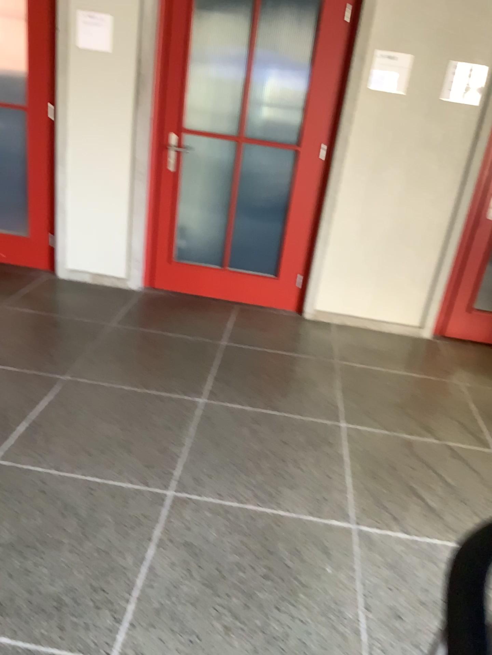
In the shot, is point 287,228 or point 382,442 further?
point 287,228

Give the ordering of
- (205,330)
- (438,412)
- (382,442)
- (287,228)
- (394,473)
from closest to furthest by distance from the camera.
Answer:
(394,473) → (382,442) → (438,412) → (205,330) → (287,228)

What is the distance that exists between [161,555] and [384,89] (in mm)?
2830

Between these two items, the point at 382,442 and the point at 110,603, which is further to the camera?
the point at 382,442

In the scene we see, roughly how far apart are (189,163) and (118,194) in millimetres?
915

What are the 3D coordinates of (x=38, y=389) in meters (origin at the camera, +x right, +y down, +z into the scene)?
(-0.98, 0.30, 2.59)

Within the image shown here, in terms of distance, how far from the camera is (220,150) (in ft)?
13.8

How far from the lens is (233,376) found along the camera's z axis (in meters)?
2.97

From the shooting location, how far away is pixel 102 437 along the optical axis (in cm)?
232

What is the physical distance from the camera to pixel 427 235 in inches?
141

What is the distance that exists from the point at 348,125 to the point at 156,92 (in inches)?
47.6

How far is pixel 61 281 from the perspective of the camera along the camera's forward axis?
387 centimetres

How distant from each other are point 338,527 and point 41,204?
118 inches

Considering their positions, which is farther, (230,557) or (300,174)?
(300,174)

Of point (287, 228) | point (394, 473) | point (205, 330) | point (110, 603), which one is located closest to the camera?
point (110, 603)

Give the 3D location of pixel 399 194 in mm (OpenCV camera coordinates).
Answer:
(968, -833, 3488)

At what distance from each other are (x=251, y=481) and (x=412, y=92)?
2.46m

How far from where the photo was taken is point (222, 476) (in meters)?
2.19

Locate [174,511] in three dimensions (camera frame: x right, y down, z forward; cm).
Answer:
(-26, 67, 198)

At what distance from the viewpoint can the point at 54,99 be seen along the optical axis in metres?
3.55

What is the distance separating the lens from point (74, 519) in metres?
1.88

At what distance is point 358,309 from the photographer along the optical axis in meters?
3.82

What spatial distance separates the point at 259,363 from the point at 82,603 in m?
1.75
